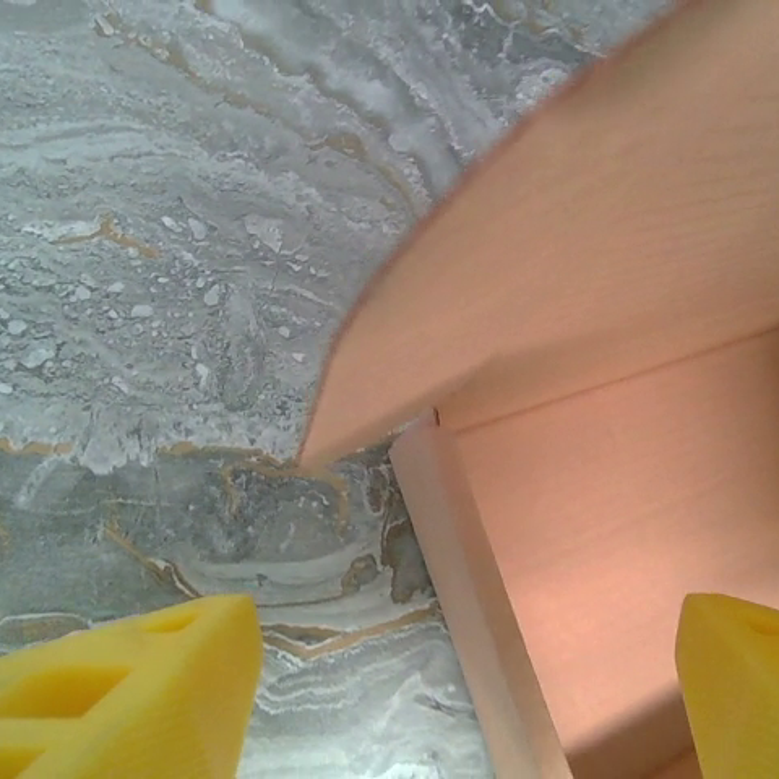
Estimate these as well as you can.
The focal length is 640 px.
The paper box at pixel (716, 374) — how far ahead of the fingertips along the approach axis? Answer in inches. 4 in
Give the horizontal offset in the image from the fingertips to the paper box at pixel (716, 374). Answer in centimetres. 8 cm to the right
